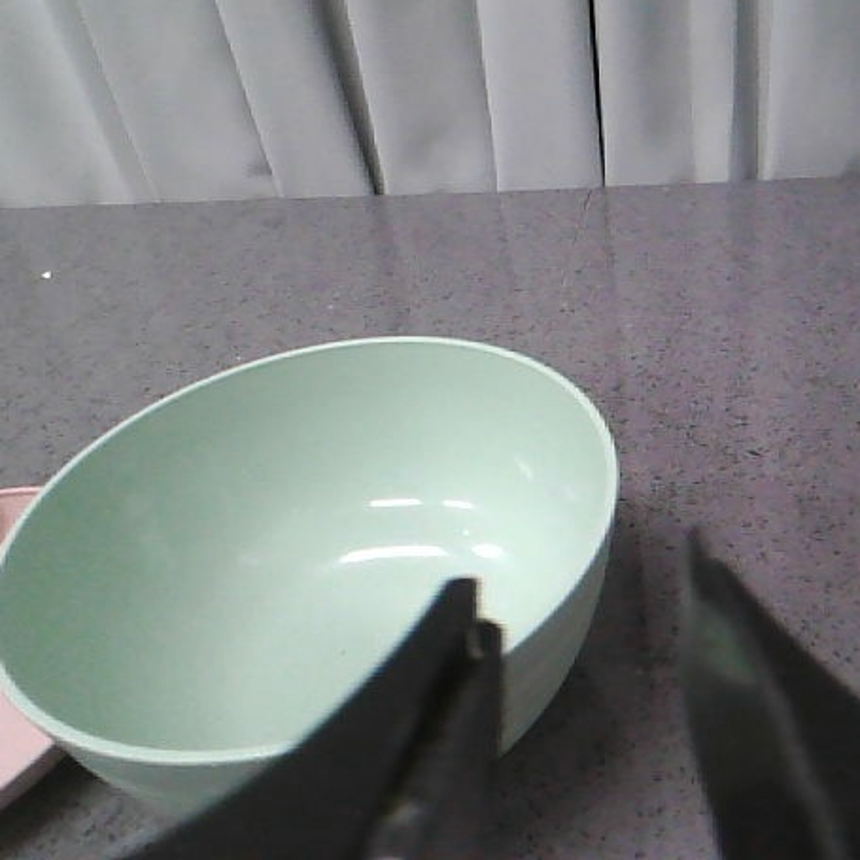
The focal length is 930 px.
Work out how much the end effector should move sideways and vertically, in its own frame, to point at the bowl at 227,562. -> Left by 5.5 inches, down by 5.0 inches.
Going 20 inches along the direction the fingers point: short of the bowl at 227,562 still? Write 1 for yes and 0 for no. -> 0
